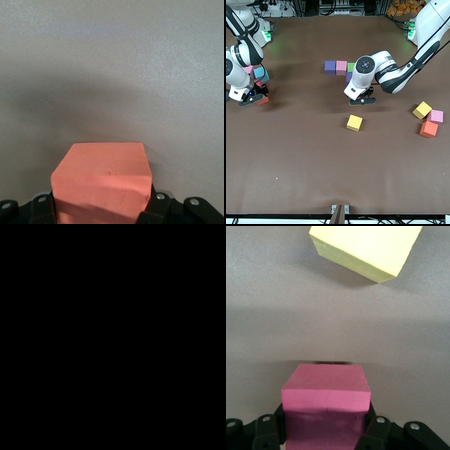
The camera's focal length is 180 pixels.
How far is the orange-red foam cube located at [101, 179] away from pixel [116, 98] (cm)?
7.2 centimeters
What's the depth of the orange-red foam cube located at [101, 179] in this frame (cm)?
10.8 centimeters
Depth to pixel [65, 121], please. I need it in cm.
16.4 centimeters
